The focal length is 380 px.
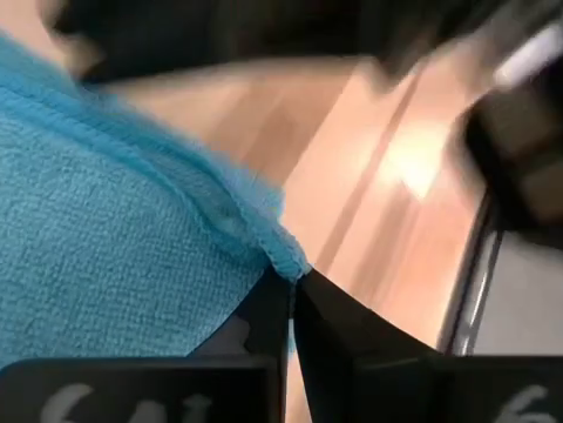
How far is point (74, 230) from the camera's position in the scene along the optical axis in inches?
4.44

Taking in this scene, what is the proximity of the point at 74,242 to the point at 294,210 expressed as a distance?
0.308 feet

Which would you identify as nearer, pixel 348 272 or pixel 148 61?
pixel 148 61

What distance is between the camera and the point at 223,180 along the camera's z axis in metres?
0.136

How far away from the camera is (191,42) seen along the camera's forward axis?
0.081 metres

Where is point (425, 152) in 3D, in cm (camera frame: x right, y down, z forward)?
(9.1, -3.8, 25.0)

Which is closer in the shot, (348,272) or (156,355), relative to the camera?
(156,355)

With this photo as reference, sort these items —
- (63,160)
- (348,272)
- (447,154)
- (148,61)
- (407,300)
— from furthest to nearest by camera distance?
(447,154) → (407,300) → (348,272) → (63,160) → (148,61)

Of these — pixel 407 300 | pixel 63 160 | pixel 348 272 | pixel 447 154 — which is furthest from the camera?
pixel 447 154

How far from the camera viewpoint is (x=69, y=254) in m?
0.111

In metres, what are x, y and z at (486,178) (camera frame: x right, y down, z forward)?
(0.053, -0.009, 0.102)

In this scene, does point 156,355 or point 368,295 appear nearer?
point 156,355

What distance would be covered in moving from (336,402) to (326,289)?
25mm

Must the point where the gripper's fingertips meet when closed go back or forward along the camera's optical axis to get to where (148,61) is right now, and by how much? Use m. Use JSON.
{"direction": "back", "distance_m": 0.026}

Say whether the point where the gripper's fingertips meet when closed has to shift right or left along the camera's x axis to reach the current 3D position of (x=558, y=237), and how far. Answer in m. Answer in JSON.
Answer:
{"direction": "right", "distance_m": 0.056}

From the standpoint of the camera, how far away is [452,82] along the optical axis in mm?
286

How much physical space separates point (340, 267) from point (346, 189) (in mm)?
40

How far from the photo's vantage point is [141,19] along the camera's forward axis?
0.266 ft

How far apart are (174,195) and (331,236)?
0.278ft

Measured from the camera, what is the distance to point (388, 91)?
0.761ft

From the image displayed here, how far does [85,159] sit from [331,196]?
0.374ft

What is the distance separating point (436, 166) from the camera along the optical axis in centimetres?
25.7

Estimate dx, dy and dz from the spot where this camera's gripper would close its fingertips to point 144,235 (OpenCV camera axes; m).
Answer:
(-0.048, -0.012, 0.015)

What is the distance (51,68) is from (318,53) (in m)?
0.084

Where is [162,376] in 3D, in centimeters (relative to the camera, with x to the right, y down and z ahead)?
(-1.1, 1.5, 3.4)

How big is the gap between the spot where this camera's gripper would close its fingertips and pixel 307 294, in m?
0.026

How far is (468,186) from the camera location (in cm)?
28.0
